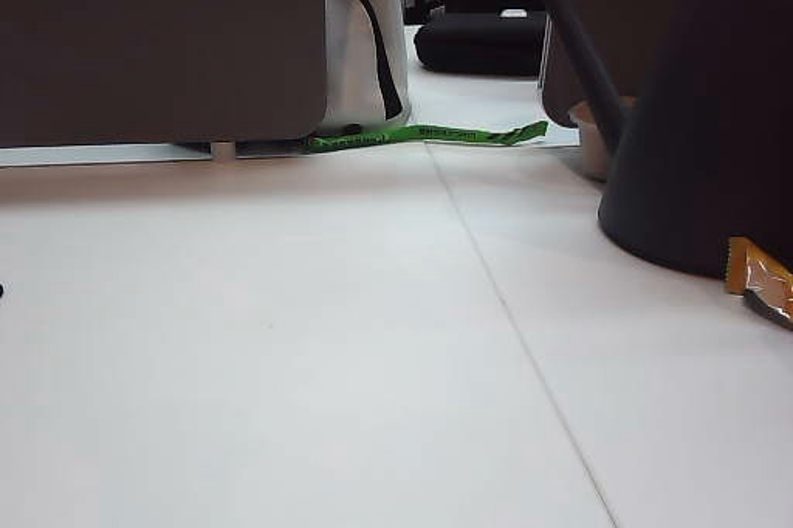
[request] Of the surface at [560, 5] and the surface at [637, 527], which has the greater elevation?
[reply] the surface at [560, 5]
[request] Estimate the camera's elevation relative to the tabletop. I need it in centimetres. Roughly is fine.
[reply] 22 centimeters
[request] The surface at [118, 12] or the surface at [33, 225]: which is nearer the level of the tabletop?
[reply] the surface at [33, 225]
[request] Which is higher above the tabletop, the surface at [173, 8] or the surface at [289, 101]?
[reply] the surface at [173, 8]
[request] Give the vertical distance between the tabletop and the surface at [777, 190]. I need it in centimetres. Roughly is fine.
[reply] 6 centimeters
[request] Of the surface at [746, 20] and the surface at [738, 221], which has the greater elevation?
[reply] the surface at [746, 20]
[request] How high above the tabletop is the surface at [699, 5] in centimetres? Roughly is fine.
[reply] 16 centimeters
